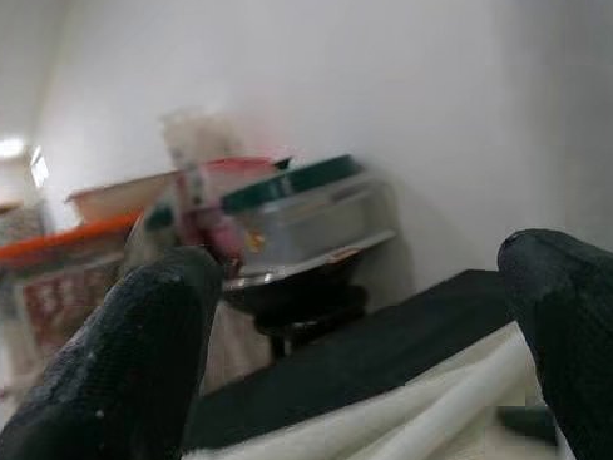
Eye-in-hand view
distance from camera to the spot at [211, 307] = 9.4 cm
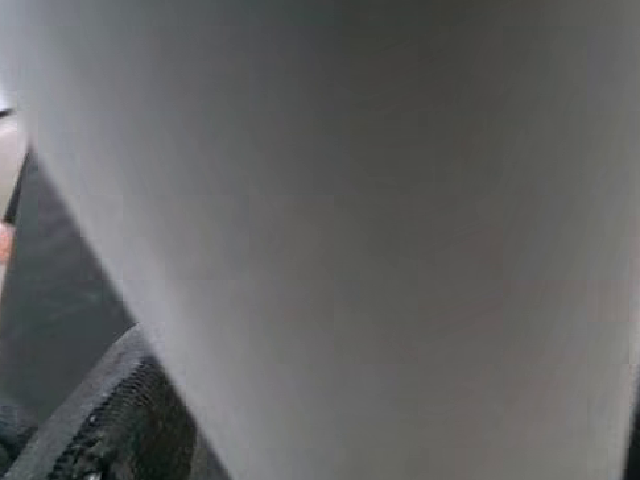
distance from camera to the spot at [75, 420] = 6.5 cm
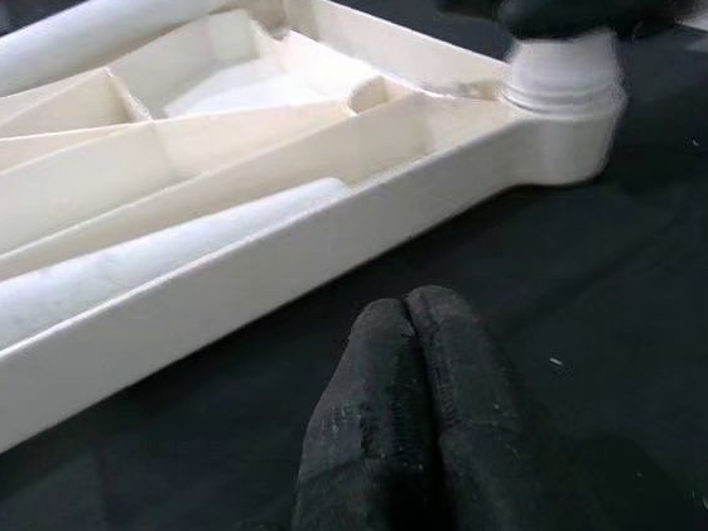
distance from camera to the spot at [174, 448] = 16.8 cm
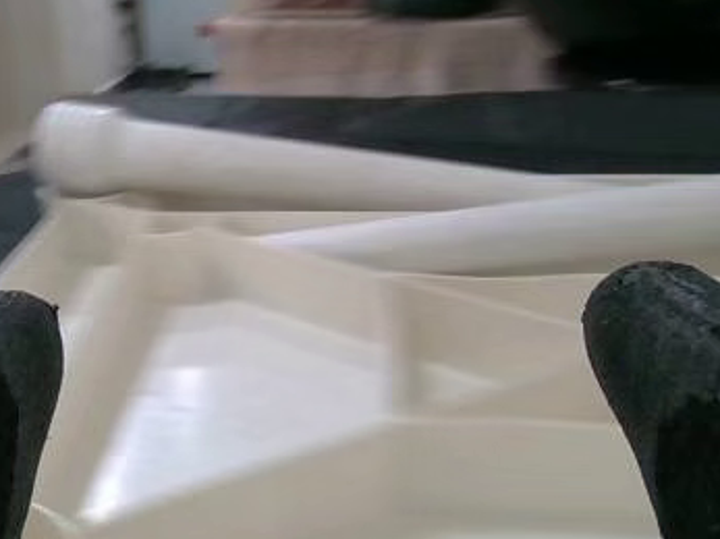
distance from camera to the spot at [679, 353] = 8.7 cm
